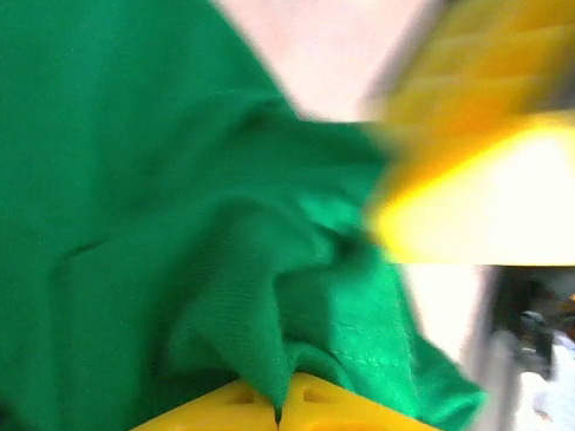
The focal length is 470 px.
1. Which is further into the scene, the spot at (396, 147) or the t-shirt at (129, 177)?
the t-shirt at (129, 177)
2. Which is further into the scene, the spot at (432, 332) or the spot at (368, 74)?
the spot at (368, 74)
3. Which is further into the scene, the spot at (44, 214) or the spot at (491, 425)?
the spot at (491, 425)
